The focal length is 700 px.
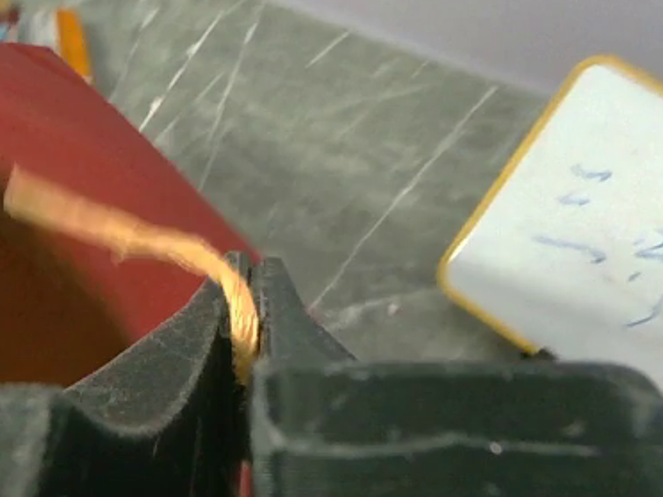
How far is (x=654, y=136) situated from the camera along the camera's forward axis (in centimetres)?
50.9

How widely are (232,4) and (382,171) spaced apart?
234 millimetres

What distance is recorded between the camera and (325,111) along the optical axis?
2.068 ft

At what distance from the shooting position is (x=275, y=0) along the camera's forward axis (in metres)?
0.680

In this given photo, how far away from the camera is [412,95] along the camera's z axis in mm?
649

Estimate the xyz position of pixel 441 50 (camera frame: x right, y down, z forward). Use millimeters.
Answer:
(105, -190, 665)

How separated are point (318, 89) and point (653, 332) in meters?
0.338

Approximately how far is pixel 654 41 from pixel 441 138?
18.7 cm

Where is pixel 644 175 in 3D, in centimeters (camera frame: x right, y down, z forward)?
(22.2, -5.3, 51.1)

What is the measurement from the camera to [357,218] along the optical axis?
1.927 feet

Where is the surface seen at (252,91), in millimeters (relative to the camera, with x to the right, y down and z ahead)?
(-73, -144, 630)

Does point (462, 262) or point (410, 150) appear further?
point (410, 150)

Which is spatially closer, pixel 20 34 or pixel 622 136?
pixel 622 136

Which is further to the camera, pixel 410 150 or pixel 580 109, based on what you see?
pixel 410 150

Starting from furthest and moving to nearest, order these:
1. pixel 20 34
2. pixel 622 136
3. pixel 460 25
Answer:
pixel 460 25 → pixel 20 34 → pixel 622 136

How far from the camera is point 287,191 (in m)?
0.590

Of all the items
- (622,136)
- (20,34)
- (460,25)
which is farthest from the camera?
(460,25)

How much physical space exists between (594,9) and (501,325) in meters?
0.266

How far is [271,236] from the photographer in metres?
0.571

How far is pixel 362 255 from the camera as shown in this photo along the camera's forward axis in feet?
1.880

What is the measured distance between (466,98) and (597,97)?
0.519 ft

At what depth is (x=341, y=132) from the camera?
62.2 centimetres

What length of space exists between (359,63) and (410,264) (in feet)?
0.689
